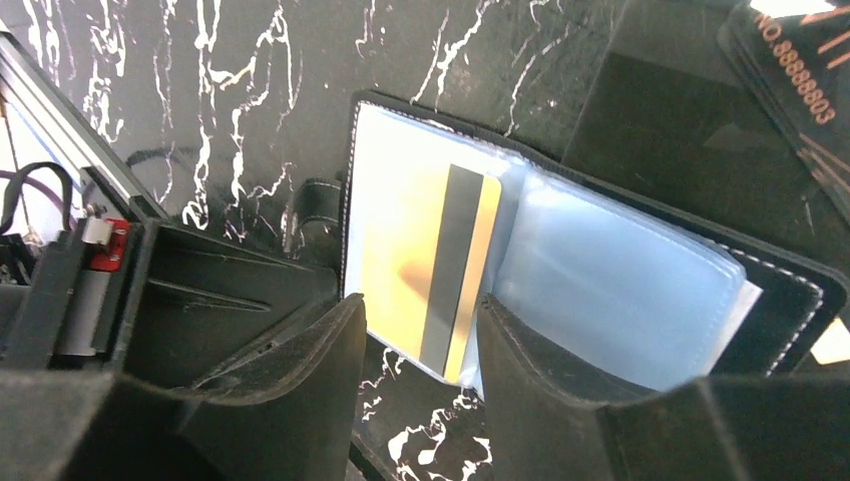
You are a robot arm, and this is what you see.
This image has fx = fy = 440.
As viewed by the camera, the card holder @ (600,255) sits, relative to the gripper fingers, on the right.
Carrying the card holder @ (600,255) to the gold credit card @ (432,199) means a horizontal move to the left in the frame.
